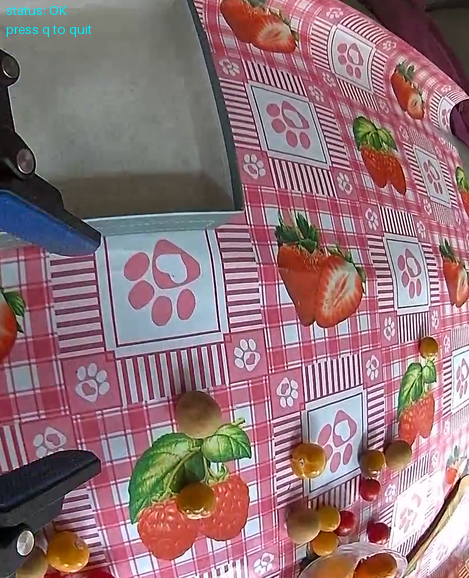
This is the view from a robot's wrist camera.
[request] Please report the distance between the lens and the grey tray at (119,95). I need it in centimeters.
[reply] 19.1
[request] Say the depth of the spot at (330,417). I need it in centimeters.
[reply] 23.9
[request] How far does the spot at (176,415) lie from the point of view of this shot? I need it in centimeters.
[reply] 17.4
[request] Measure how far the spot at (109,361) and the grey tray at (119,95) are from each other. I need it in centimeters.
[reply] 16.5
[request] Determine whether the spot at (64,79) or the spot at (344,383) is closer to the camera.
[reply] spot at (64,79)
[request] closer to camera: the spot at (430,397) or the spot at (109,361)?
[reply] spot at (109,361)
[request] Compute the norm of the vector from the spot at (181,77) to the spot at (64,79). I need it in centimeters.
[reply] 8.0
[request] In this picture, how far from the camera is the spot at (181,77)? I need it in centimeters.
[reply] 21.5
